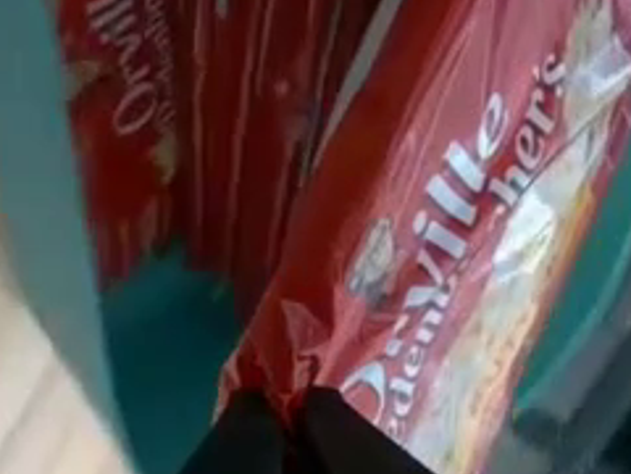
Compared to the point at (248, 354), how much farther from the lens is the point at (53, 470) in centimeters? around 23.2cm
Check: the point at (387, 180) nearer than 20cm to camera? yes
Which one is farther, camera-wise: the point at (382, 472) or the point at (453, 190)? the point at (453, 190)
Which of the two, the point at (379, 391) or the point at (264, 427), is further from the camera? the point at (379, 391)
